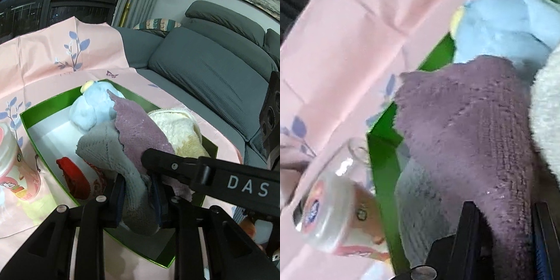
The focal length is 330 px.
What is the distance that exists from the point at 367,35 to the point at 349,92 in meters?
0.126

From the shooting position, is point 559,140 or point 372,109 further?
point 372,109

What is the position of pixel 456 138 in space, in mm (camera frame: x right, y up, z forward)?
(14, 1, 123)

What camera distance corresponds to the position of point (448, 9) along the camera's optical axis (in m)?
0.484

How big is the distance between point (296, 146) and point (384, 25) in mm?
360

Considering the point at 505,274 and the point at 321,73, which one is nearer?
the point at 505,274

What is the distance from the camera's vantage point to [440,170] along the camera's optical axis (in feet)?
0.409

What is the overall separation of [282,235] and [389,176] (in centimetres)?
53.8

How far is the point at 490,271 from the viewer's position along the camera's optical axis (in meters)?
0.097

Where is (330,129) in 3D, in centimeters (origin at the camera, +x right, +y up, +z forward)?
(-20.3, 2.2, 72.2)

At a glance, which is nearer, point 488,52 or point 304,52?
point 488,52

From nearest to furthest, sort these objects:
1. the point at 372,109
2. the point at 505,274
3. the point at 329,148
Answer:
the point at 505,274 < the point at 372,109 < the point at 329,148

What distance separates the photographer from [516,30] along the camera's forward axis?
204mm

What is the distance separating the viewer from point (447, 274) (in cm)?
7.8

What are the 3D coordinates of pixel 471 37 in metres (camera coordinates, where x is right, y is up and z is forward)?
(0.035, 0.073, 0.225)

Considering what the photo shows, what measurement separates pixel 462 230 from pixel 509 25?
0.160m

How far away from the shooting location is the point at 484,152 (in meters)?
0.112

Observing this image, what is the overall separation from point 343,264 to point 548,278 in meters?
0.373

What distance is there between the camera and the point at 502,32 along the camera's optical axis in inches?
8.18

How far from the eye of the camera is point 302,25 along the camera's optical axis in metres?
0.647

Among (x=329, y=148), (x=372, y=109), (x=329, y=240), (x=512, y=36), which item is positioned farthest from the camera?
(x=329, y=148)

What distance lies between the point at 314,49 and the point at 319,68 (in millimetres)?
40

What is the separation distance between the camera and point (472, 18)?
0.742ft
